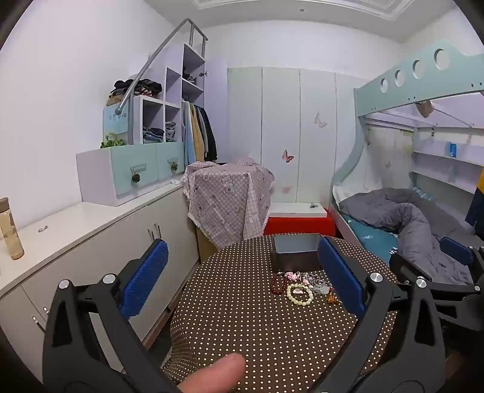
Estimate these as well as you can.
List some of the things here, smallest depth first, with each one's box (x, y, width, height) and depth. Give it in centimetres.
1. orange pendant: [326, 288, 12, 17], 33.1 cm
2. dark metal box: [272, 234, 50, 38], 43.5 cm
3. pink checkered cloth: [182, 158, 93, 91], 128.9 cm
4. red storage box: [264, 203, 72, 33], 168.6 cm

